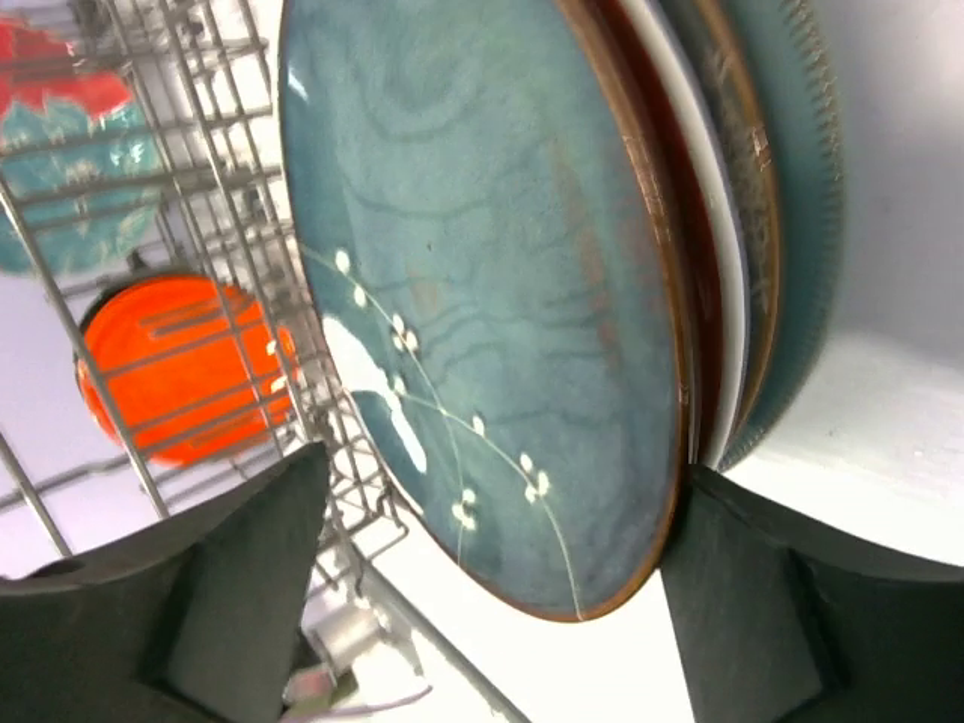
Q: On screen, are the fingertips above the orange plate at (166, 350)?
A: No.
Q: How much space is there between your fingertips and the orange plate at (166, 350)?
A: Around 38.2 cm to the orange plate at (166, 350).
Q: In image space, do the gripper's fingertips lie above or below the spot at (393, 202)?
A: In the picture, the gripper's fingertips are below the spot at (393, 202).
